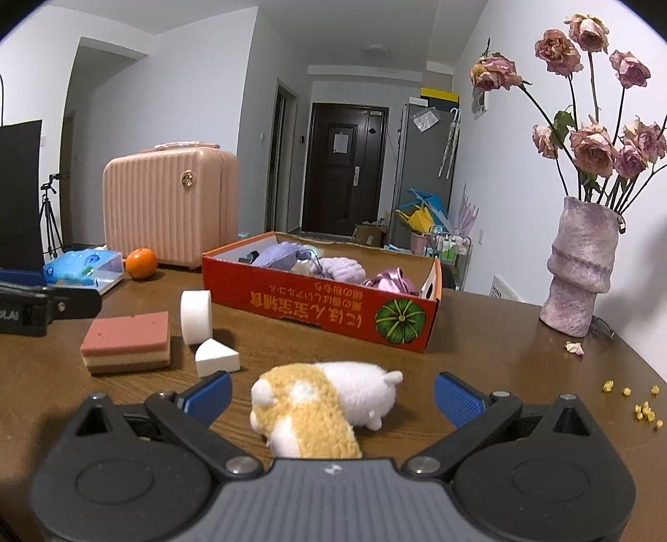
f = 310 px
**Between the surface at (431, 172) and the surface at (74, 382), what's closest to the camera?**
surface at (74, 382)

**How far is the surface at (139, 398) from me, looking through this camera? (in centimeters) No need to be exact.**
23

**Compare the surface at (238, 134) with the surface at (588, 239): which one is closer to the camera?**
surface at (588, 239)

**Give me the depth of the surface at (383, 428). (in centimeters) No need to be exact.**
24

